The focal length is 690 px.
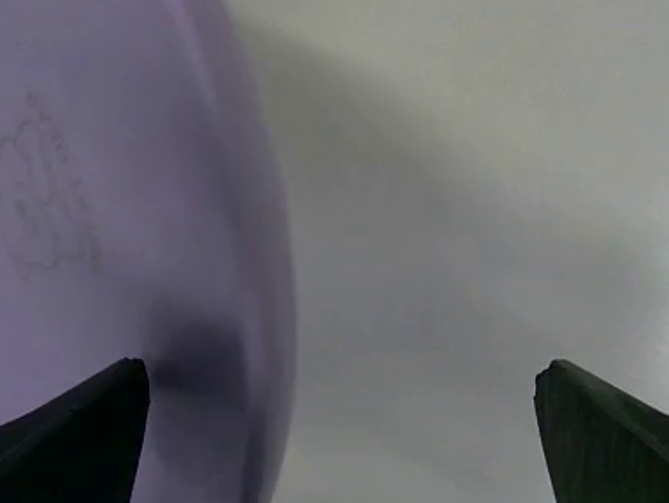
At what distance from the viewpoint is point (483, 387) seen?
33.5 cm

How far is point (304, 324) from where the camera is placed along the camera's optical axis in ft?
1.222

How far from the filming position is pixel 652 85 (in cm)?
31.1

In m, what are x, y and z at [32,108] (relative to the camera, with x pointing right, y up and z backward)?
(-0.068, 0.032, -0.158)

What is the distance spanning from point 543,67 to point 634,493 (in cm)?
27.0

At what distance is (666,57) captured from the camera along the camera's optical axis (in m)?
0.310

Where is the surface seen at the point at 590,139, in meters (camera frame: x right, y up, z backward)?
(0.120, 0.052, -0.321)

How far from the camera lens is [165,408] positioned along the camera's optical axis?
150 millimetres

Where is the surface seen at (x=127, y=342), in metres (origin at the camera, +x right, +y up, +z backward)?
(-0.046, -0.020, -0.155)

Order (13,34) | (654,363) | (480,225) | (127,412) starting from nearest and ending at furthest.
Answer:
(127,412) < (13,34) < (654,363) < (480,225)

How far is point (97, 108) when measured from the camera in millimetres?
145

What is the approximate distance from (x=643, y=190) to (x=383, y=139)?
12.9 centimetres

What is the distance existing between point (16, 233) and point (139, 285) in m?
0.046

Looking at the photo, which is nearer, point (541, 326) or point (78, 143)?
point (78, 143)

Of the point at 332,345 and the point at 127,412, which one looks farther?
the point at 332,345

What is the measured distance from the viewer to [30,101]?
0.517ft

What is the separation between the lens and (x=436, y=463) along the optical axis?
13.45 inches

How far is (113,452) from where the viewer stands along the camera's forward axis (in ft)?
0.412

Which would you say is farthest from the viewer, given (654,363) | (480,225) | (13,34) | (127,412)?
(480,225)

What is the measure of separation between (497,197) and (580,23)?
3.53 inches

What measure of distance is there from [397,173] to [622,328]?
13.2 cm

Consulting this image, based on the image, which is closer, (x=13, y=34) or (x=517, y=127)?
(x=13, y=34)

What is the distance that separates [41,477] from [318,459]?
282 mm
